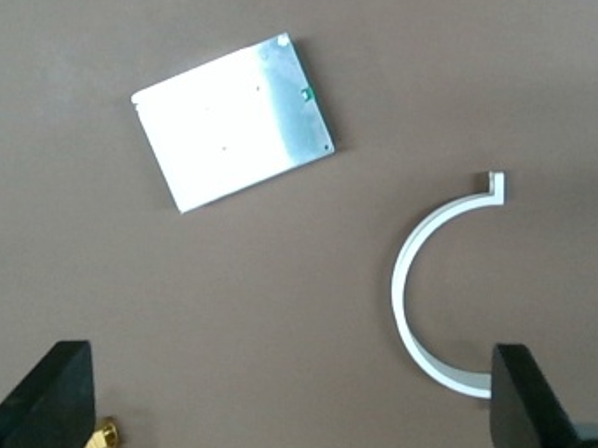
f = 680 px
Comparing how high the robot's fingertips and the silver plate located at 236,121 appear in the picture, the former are lower.
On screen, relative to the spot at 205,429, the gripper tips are higher.
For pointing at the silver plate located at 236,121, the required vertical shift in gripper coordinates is up.
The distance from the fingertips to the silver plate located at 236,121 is 36.8 cm.
